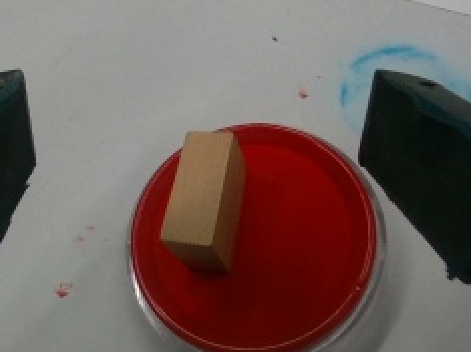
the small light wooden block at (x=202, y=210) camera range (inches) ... 4.6
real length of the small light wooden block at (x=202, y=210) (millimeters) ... 39
